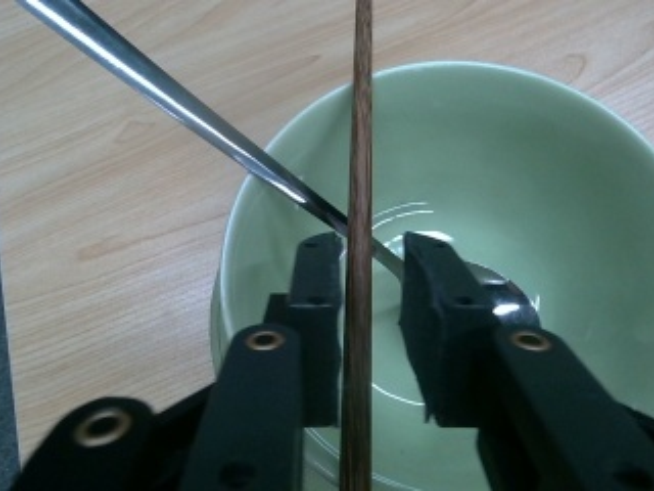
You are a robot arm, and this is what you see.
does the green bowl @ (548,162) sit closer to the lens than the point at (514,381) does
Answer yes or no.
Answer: no
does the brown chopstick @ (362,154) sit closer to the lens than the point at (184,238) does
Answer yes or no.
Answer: yes
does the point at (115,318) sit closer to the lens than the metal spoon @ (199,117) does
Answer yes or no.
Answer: no
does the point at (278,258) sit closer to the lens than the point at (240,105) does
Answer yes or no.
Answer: yes
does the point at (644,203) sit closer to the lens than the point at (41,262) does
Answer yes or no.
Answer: yes
